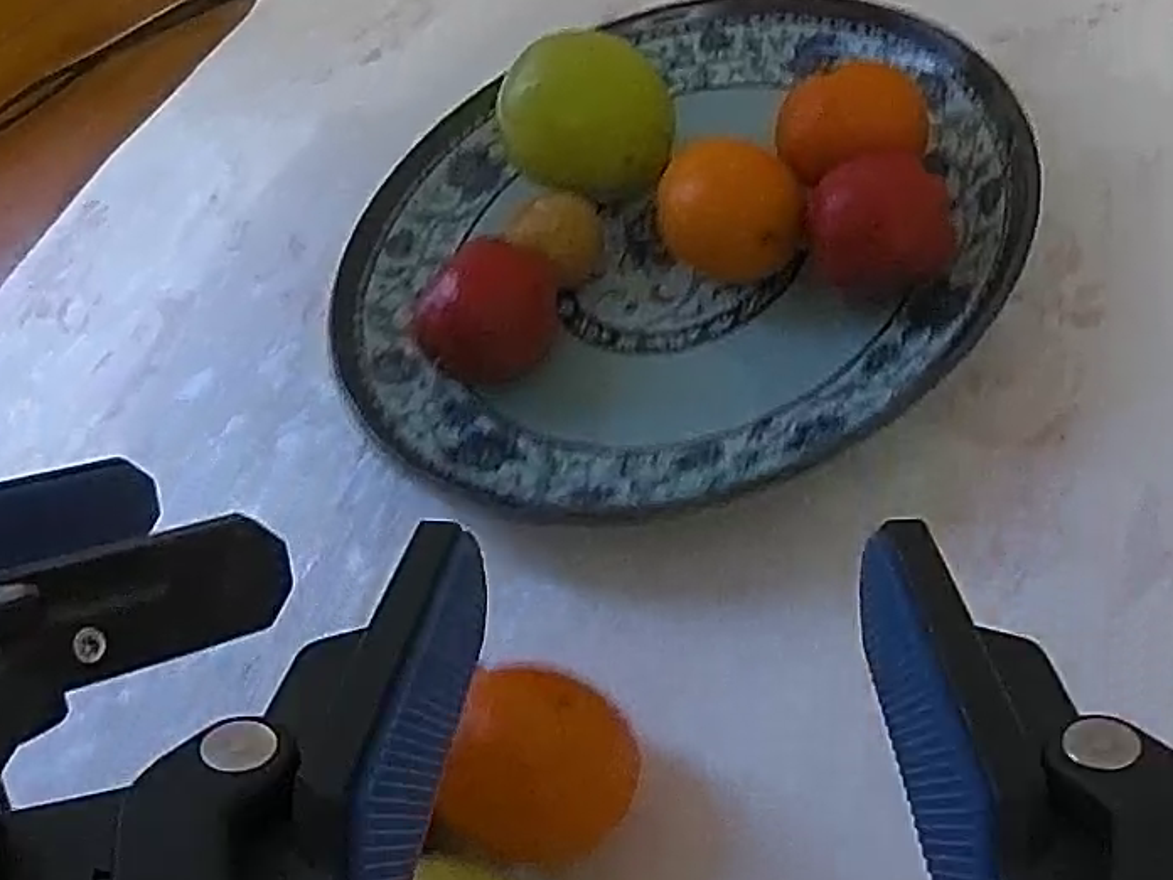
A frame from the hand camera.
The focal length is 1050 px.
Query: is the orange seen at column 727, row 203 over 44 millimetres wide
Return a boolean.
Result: false
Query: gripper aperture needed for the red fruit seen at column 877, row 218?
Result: approx. 30 millimetres
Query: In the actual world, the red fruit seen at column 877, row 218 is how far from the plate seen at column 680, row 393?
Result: approx. 56 millimetres
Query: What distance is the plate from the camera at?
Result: approx. 223 millimetres
